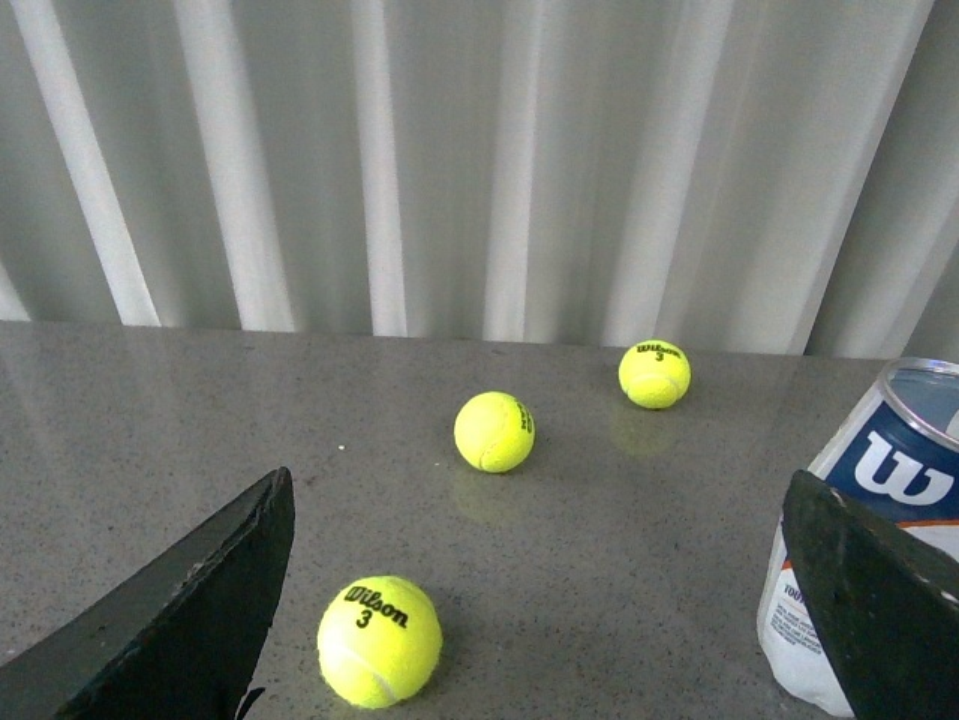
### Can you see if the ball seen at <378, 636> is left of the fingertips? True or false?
true

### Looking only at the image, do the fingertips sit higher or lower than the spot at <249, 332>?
lower

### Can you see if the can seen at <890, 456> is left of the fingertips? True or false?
false

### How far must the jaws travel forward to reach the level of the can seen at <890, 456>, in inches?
5.0 inches

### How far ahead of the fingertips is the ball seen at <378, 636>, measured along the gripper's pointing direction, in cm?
11.8 centimetres

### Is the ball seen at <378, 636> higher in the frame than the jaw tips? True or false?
false

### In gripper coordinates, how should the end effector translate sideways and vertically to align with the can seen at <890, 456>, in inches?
6.7 inches right; 3.6 inches down

